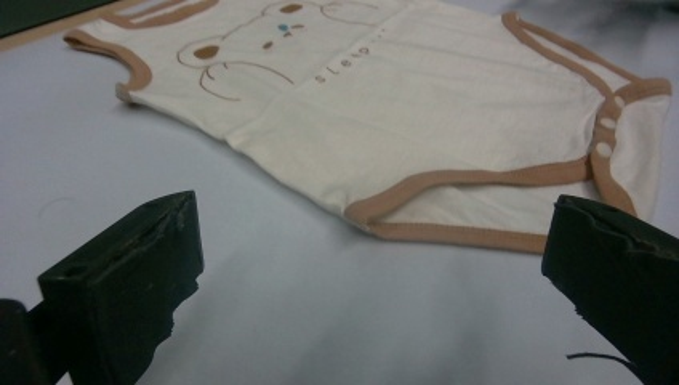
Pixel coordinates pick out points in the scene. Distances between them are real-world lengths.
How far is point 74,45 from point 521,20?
40.3 cm

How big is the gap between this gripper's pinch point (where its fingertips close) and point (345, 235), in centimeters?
5.0

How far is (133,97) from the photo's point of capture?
23.8 centimetres

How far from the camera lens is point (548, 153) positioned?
194mm

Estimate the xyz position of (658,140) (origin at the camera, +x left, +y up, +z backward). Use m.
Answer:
(-0.186, 0.031, -0.201)

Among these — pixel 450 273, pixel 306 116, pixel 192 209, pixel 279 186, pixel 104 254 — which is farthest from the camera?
pixel 306 116

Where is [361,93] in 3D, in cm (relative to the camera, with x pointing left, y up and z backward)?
(-1.5, 6.9, -24.1)

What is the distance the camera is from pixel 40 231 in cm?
16.8

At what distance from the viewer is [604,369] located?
121 mm

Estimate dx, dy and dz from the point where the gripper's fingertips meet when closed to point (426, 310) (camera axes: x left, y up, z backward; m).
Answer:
(-0.025, -0.039, -0.023)

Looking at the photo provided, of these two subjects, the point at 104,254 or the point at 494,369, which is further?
the point at 494,369

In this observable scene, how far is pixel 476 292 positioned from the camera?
5.56 inches

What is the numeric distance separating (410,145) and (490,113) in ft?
0.207

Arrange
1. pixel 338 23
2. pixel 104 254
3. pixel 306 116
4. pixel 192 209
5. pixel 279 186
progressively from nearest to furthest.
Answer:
pixel 104 254 → pixel 192 209 → pixel 279 186 → pixel 306 116 → pixel 338 23

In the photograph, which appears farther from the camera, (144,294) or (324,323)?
(324,323)

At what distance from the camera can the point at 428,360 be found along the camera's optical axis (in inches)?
4.90

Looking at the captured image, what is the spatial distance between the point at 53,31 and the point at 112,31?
0.402ft

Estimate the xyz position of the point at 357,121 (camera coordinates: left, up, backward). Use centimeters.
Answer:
(-1.1, 4.5, -21.9)

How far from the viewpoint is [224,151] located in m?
0.204

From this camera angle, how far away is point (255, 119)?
22.4 centimetres

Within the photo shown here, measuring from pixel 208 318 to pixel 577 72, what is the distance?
0.288 m

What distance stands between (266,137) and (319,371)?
13.5cm

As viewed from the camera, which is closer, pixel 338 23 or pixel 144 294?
pixel 144 294

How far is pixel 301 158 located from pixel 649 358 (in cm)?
16.2

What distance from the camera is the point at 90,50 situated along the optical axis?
0.993ft

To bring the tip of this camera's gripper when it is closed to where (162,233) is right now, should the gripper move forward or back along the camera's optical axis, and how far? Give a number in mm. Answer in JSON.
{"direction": "back", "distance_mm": 44}

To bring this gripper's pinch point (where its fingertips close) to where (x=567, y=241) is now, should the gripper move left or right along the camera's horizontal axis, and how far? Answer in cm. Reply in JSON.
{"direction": "right", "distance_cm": 4.3}
